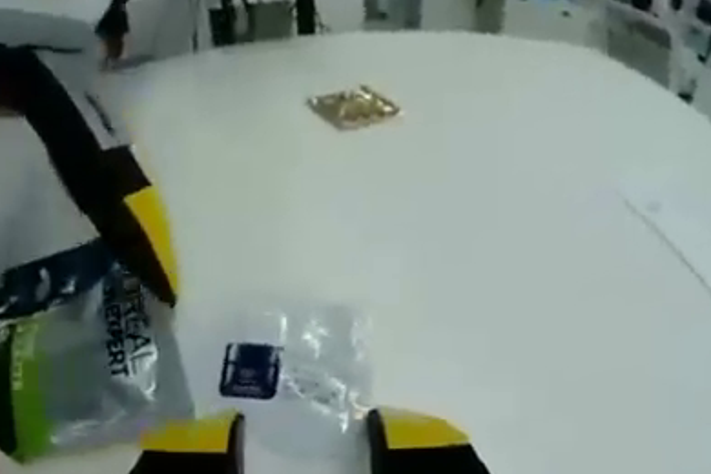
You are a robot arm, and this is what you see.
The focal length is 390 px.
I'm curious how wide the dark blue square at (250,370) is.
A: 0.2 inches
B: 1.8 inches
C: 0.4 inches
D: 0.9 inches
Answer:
D: 0.9 inches
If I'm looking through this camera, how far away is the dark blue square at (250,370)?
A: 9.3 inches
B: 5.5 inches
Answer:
B: 5.5 inches
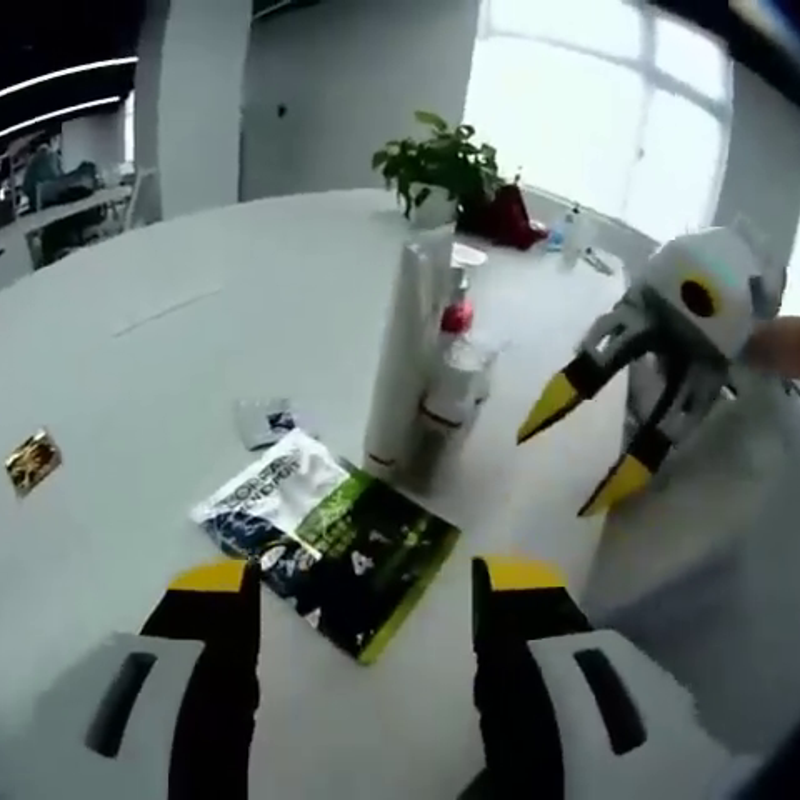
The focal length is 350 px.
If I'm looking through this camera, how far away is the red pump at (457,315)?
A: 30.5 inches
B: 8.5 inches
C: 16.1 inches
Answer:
B: 8.5 inches
